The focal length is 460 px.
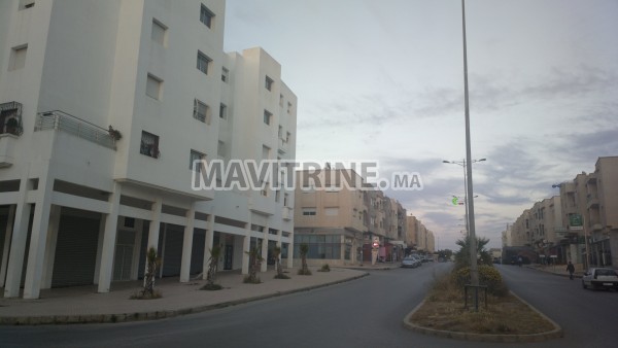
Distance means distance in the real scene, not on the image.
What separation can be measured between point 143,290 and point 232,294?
152 inches

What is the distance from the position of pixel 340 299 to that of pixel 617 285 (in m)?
18.9

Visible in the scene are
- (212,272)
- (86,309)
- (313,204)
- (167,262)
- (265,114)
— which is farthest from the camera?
(313,204)

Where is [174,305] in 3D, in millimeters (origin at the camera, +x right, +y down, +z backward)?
(-4816, 4706, -16328)

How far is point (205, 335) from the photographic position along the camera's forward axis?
1064 cm

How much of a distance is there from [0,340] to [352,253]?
5658 cm

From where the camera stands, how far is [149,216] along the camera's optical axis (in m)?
23.6

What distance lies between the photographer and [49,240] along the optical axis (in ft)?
68.8

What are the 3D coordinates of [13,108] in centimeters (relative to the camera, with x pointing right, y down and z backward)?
(-1244, -276, -1920)

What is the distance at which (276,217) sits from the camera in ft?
139

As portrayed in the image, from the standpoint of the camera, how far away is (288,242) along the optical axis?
45.6 meters

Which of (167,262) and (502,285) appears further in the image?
(167,262)

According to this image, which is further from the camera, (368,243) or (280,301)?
(368,243)

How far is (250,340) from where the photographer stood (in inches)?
391

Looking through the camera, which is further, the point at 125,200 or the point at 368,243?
the point at 368,243

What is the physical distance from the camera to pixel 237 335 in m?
10.6

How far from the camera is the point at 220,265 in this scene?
3866 centimetres

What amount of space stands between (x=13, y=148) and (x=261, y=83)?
23.2 metres

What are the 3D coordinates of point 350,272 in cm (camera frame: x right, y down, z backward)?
(395, 932, -4316)

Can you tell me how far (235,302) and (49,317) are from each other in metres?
6.98

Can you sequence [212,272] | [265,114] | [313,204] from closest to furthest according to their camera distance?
1. [212,272]
2. [265,114]
3. [313,204]

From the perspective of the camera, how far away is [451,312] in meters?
13.9

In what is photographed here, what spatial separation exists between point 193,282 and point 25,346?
18.3 metres
